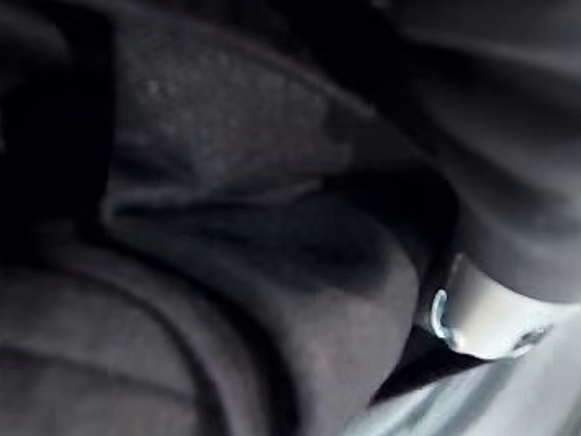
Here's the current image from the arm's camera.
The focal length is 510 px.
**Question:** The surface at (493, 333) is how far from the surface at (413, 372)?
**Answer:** 3.1 centimetres or so.

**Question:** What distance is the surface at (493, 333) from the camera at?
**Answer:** It's 9.9 centimetres away.

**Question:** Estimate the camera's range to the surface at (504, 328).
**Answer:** Roughly 9.7 centimetres.

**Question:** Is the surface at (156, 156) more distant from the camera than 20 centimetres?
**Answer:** No

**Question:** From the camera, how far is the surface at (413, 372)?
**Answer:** Close to 12.4 centimetres.

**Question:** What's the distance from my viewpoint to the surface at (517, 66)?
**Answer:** I'd estimate 6.0 centimetres.

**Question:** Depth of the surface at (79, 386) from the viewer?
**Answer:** Somewhere near 5.6 centimetres.

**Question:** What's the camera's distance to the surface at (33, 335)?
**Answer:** I'd say 5.5 centimetres.

